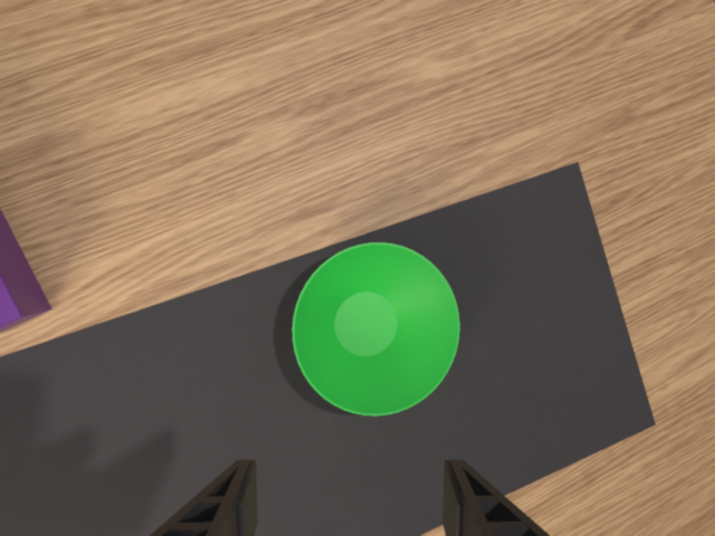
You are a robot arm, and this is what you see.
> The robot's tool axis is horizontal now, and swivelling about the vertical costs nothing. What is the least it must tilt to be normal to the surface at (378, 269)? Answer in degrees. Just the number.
45
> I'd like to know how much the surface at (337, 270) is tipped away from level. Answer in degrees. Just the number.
47
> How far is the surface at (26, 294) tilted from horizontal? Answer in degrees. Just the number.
90
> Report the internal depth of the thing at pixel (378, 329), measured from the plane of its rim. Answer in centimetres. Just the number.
3.7
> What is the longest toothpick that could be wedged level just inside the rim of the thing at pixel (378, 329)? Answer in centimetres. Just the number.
12.2
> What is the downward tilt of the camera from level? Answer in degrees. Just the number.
77
